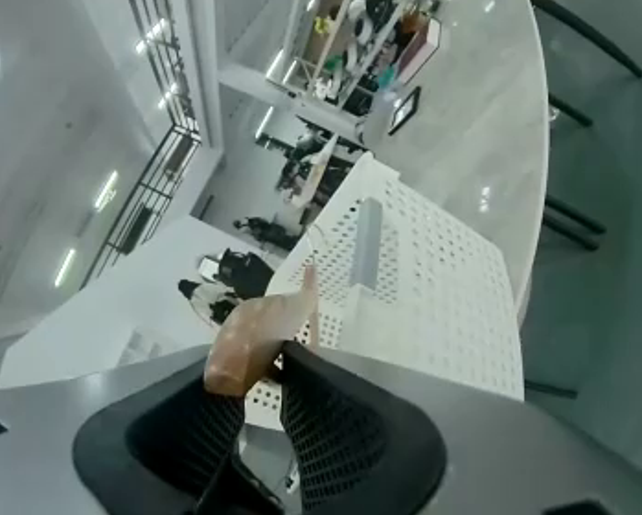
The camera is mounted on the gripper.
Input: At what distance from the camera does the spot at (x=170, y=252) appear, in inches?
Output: About 131.7 in.
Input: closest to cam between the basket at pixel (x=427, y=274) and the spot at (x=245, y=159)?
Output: Looks like the basket at pixel (x=427, y=274).
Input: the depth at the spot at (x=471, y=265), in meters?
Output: 0.273 m, roughly.
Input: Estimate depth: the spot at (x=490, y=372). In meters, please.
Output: Estimated at 0.220 m.
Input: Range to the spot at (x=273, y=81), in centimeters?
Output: 300.1 cm from the camera.
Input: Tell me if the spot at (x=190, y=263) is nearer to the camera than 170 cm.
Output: No.
